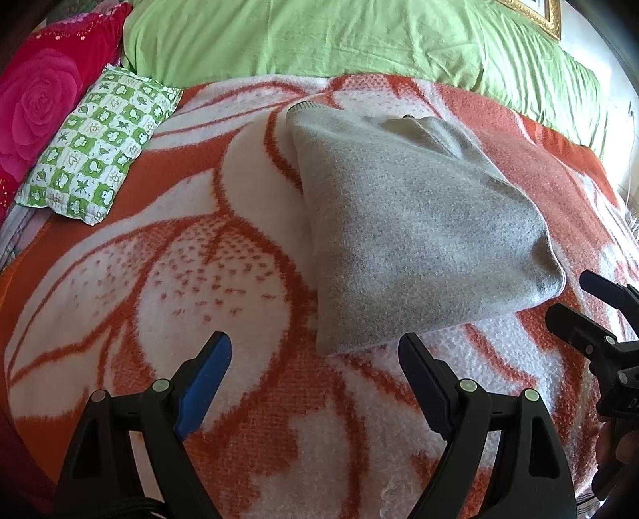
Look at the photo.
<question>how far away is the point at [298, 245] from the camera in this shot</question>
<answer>Looks like 220 millimetres.</answer>
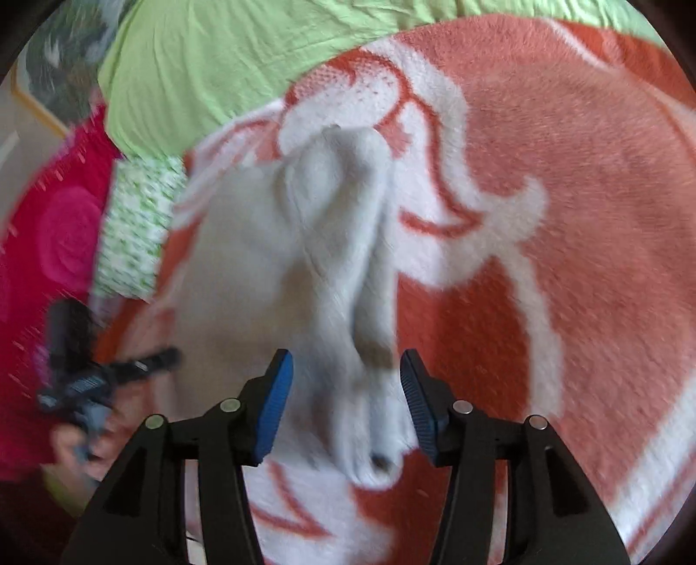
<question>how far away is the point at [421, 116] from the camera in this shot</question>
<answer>Looks like 240 millimetres.</answer>
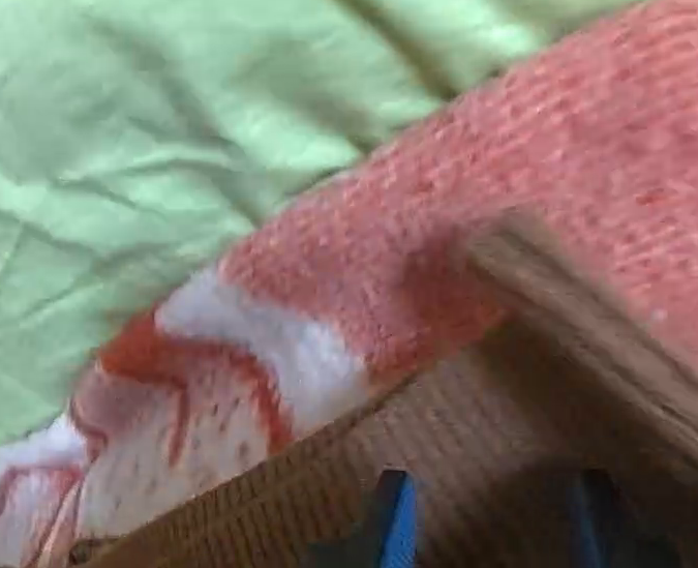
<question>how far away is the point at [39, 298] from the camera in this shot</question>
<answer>Looks like 294 millimetres.</answer>
